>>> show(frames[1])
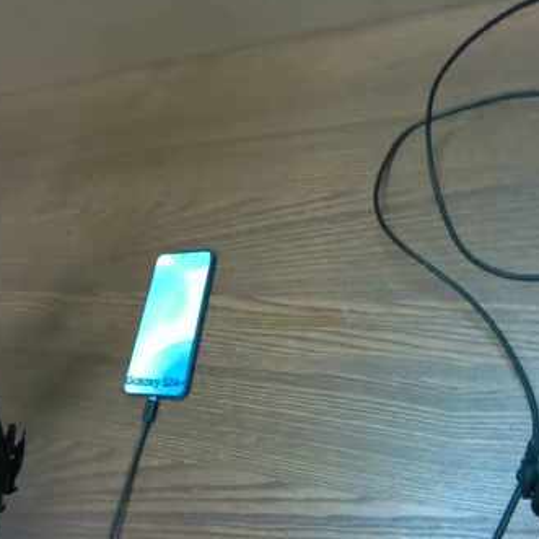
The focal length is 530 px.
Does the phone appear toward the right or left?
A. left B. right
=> A. left
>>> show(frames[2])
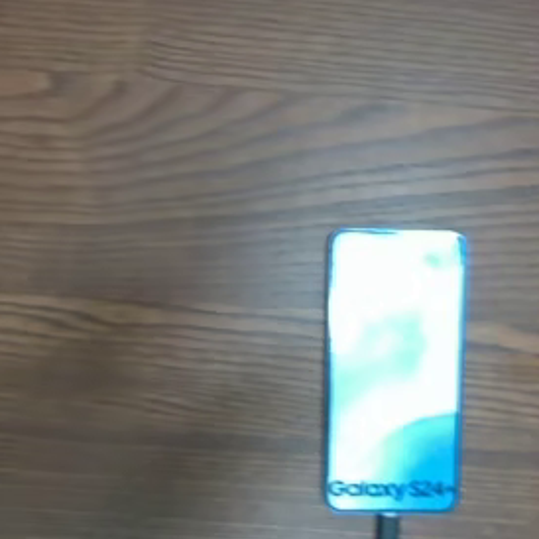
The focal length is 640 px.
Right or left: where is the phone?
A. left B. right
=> B. right
